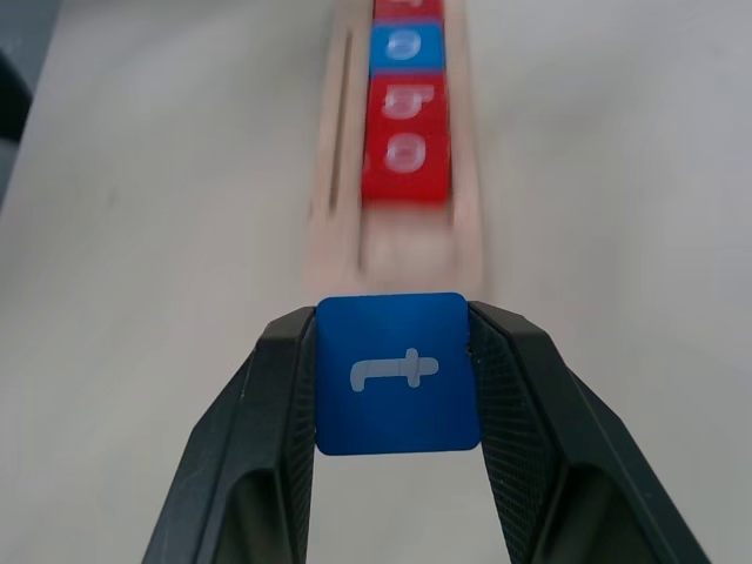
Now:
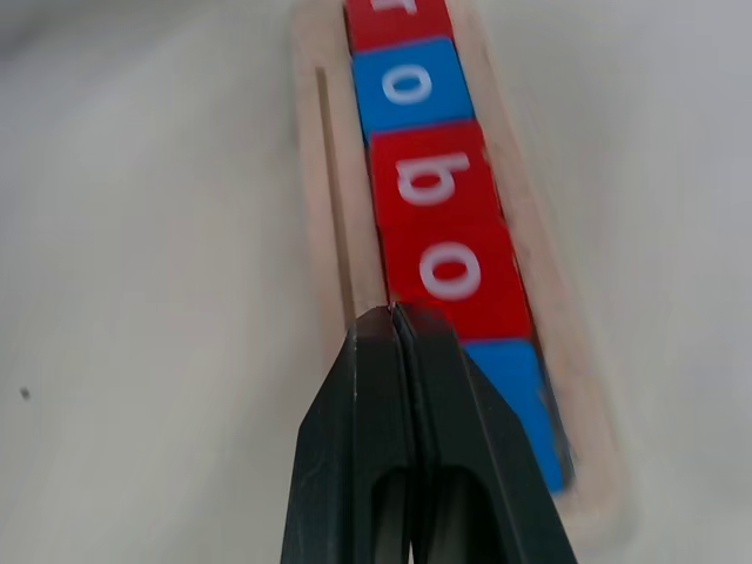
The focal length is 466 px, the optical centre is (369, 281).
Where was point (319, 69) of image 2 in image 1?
[349, 32]
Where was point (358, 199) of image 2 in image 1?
[356, 111]
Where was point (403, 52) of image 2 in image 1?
[407, 27]
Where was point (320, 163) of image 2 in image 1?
[336, 89]
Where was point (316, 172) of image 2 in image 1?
[332, 93]
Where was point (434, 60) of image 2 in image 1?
[426, 35]
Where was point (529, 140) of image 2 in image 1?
[483, 99]
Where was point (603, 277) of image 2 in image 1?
[509, 185]
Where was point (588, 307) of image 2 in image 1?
[495, 200]
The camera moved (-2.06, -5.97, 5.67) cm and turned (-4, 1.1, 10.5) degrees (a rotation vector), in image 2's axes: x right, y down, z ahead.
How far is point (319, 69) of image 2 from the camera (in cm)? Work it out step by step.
Same point in image 1: (349, 32)
Lens distortion: small
Corrected for the turn = (349, 32) rotated by (4, -1.1, -10.5) degrees = (289, -3)
Disparity in y = -3 - 69 = -72 px
Pixels from centre = -3 - 281 = -284 px
Depth = (focal length × move down - pixels from centre × move ahead) / disparity = (466 × (-5.97) - (-284) × 5.67) / (-72) = (-2782.02 - (-1610.28)) / (-72) = -1171.74 / (-72) = 16.3 cm
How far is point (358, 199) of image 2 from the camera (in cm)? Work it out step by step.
Same point in image 1: (356, 111)
Lens distortion: small
Corrected for the turn = (356, 111) rotated by (4, -1.1, -10.5) degrees = (312, 79)
Disparity in y = 79 - 199 = -120 px
Pixels from centre = 79 - 281 = -202 px
Depth = (focal length × move down - pixels from centre × move ahead) / disparity = (466 × (-5.97) - (-202) × 5.67) / (-120) = (-2782.02 - (-1145.34)) / (-120) = -1636.68 / (-120) = 13.6 cm
